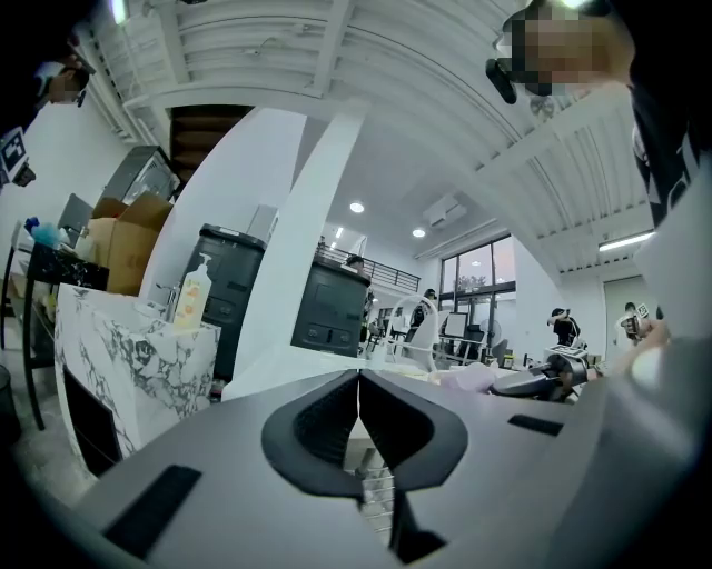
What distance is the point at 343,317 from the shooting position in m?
1.127

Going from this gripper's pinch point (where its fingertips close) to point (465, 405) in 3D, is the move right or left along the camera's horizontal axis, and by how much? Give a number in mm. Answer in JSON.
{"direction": "right", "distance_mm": 38}

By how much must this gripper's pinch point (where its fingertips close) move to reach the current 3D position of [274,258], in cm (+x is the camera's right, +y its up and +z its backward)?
(-38.0, 17.4, -60.1)

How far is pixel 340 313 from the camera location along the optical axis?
44.12 inches

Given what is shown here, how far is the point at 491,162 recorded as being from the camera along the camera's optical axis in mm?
1393

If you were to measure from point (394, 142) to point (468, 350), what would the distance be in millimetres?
3026

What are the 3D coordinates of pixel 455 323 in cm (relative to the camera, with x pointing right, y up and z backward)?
(178.8, -70.8, -272.7)

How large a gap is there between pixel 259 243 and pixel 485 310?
658.9 centimetres

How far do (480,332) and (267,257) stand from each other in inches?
154.73

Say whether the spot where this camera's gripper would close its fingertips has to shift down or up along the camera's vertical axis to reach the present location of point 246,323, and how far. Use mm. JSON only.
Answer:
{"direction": "down", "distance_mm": 113}

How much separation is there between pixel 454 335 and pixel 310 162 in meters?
3.156

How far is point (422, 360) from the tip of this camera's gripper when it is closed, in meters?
1.243

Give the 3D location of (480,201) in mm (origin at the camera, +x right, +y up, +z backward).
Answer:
(1643, 1110, -1797)

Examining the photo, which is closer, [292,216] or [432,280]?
[292,216]

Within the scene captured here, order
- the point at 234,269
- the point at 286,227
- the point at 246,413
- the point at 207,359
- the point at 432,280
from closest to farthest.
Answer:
the point at 246,413 → the point at 207,359 → the point at 286,227 → the point at 234,269 → the point at 432,280

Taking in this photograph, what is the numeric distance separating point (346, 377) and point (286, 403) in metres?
0.038

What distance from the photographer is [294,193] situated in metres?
0.786

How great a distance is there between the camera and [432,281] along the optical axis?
287.15 inches

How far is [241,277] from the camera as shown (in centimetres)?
94.3

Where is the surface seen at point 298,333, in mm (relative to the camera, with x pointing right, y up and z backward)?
(-347, -297, -958)

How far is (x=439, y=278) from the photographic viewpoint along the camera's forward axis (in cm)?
733.2

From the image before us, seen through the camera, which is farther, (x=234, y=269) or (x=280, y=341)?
(x=234, y=269)

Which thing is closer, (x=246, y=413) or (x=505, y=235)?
(x=246, y=413)

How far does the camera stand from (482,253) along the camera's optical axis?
5593mm

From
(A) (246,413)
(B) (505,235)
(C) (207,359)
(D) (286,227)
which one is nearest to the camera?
(A) (246,413)

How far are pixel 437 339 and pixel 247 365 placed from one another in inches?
45.50

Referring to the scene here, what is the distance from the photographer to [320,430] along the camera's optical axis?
65mm
